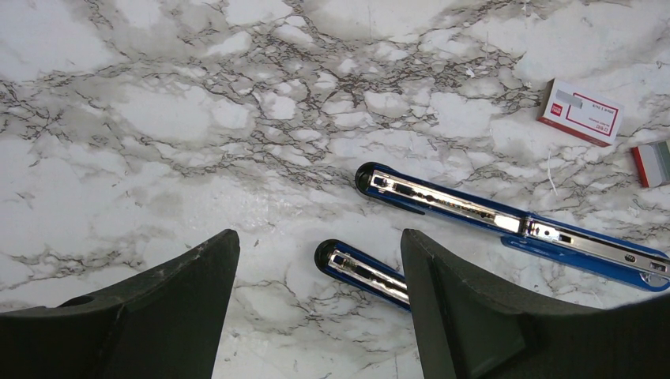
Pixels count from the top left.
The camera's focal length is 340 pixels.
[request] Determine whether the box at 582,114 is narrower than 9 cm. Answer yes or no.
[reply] Yes.
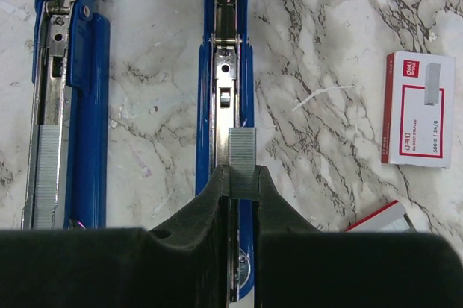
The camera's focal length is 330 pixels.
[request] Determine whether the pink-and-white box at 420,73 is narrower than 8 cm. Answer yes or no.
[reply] Yes.
